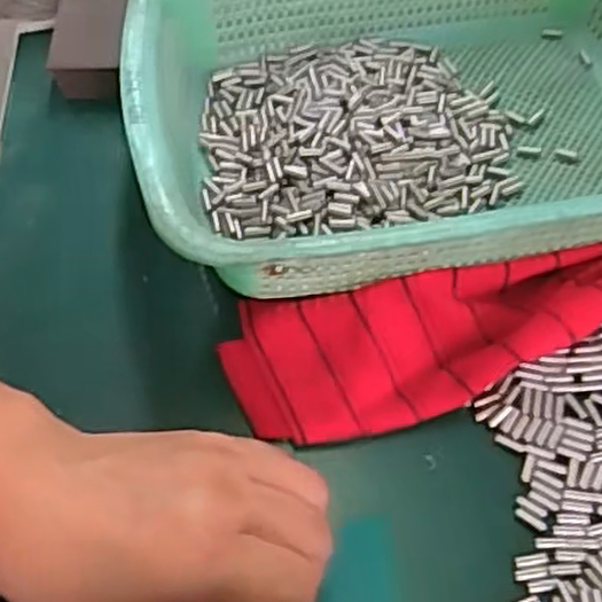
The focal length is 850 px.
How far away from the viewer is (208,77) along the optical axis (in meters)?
0.491

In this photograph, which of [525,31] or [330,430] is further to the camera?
[525,31]

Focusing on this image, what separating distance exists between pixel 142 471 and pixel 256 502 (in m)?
0.042

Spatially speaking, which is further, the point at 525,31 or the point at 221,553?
the point at 525,31

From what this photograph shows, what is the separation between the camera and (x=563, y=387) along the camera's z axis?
39.8 centimetres

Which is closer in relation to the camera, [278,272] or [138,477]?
[138,477]

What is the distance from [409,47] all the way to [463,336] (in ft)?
0.661

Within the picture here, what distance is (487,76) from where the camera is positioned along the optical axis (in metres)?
0.497

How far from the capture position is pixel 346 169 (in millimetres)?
433

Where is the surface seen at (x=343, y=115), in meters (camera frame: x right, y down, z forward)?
(0.023, -0.101, 0.454)

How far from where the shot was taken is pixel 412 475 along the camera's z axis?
0.377 metres

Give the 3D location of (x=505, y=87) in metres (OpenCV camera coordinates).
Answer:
(0.121, -0.127, 0.491)

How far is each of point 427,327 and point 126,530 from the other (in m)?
0.169

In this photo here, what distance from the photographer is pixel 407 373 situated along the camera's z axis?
0.393 meters

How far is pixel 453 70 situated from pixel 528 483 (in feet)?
0.818

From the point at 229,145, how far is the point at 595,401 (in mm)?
229

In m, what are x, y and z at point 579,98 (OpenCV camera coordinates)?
(0.164, -0.119, 0.486)

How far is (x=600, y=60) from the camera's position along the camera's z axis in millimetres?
493

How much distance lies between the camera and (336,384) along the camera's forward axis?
0.387m

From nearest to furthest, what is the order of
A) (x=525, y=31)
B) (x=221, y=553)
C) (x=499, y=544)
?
(x=221, y=553)
(x=499, y=544)
(x=525, y=31)

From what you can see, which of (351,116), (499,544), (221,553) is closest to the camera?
(221,553)

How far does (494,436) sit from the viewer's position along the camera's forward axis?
15.22 inches
